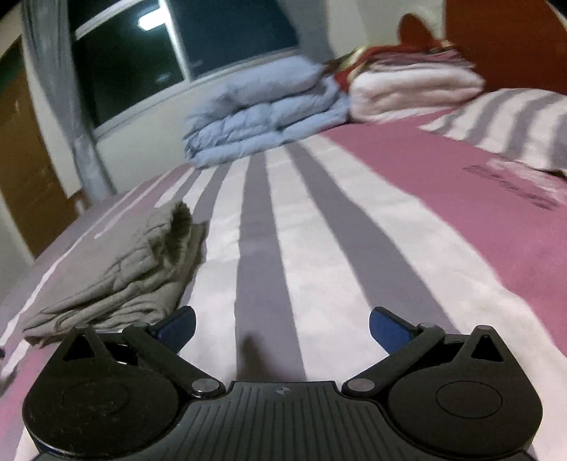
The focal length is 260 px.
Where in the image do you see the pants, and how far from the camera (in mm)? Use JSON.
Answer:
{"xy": [121, 270], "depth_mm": 245}

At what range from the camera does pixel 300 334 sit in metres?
0.176

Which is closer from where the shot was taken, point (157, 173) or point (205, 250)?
point (205, 250)

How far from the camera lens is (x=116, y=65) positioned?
1.233m

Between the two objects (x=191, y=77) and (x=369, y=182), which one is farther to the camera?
(x=191, y=77)

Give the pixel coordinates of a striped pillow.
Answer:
[507,128]

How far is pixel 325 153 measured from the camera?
528mm

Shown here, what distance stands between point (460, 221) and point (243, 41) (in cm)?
175.4

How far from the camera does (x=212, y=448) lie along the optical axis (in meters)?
0.037

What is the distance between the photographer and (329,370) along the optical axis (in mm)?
146

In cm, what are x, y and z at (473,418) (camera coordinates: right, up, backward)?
(4.1, -3.7, -3.6)

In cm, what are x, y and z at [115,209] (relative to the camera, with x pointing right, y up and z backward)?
(-61.9, 13.2, -82.5)

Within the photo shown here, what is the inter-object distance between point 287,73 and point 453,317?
761 mm

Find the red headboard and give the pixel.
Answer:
(510, 39)

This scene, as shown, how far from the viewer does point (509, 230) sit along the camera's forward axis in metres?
0.187

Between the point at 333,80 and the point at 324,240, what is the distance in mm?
681

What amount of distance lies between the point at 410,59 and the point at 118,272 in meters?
0.905

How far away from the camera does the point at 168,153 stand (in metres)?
1.546

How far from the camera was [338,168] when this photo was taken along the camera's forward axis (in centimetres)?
43.1
